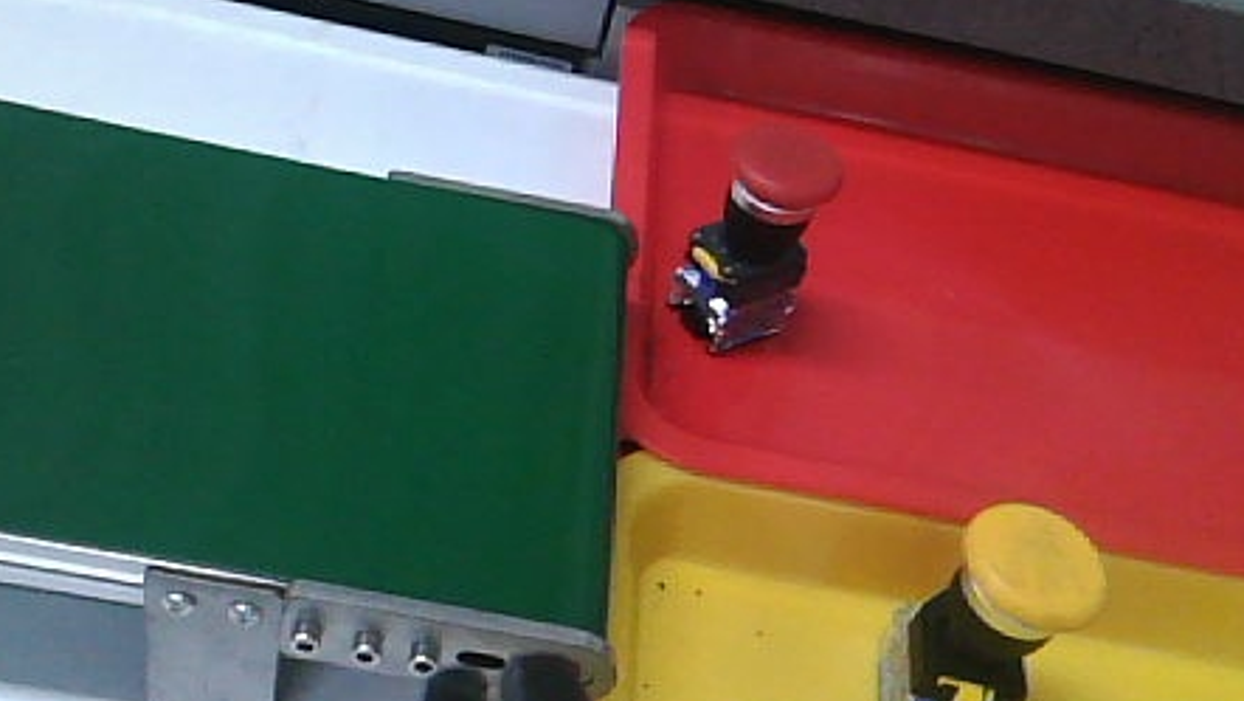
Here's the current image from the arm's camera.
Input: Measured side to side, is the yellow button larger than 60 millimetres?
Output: No.
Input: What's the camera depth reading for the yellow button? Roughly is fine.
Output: Roughly 356 millimetres.
